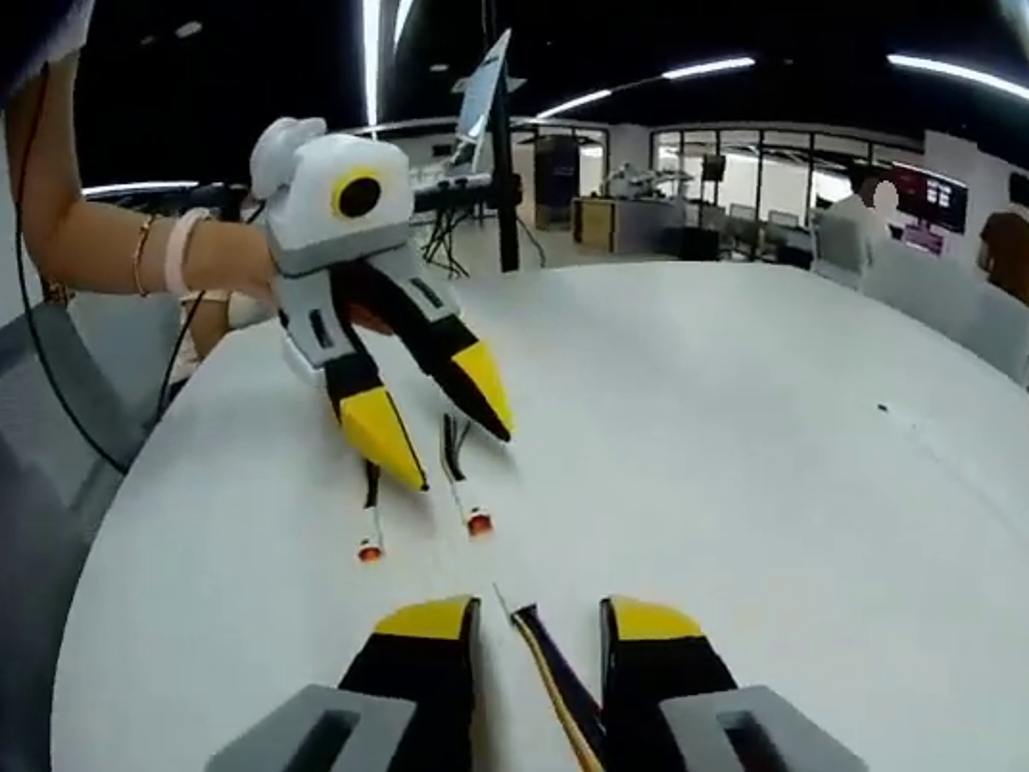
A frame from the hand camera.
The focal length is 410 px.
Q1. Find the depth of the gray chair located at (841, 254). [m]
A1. 1.492

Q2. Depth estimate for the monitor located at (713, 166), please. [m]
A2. 3.629

